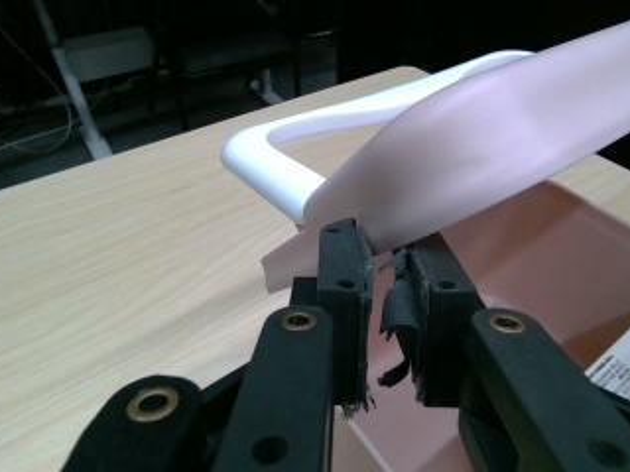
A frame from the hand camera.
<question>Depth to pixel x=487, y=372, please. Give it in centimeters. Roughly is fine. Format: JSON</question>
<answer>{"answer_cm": 6}</answer>
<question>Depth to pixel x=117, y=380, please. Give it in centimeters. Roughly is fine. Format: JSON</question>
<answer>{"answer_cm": 32}</answer>
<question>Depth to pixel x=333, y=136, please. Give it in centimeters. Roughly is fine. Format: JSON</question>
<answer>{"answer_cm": 57}</answer>
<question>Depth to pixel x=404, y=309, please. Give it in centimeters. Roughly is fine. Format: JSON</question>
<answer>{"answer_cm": 8}</answer>
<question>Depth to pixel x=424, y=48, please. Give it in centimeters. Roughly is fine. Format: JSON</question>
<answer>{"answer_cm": 117}</answer>
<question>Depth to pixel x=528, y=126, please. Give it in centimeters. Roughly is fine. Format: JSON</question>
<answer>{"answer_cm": 8}</answer>
